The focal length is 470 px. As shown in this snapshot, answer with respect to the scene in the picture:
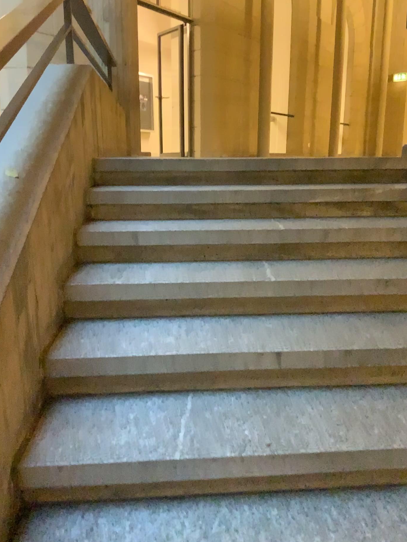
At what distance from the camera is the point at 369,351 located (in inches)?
63.8

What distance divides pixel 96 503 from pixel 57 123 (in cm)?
149

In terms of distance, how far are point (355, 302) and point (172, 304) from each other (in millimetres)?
737

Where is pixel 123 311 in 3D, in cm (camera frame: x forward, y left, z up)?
(182, 31, -16)

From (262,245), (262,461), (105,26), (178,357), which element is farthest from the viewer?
(105,26)

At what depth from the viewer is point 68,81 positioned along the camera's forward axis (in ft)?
7.91

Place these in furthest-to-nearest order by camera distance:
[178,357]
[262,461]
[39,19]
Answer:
[39,19] > [178,357] > [262,461]

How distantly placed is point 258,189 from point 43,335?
4.99ft

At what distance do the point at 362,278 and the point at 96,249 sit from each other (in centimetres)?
114

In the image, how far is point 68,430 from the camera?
1376 mm

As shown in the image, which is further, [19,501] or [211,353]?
[211,353]

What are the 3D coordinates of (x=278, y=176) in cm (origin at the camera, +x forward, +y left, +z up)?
(270, -43, 54)

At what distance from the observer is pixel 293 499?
132 cm

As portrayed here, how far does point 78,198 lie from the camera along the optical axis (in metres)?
2.16

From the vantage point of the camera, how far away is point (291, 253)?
217 centimetres

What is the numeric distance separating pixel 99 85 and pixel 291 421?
2392 millimetres

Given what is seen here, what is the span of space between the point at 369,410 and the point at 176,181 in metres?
1.64

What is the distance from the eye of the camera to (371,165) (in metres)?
2.76

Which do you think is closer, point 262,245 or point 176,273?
point 176,273

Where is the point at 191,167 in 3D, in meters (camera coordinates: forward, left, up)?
(2.67, 0.07, 0.59)

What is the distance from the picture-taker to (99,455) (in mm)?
1266

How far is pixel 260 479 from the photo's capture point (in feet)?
4.25

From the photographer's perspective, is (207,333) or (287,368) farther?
(207,333)
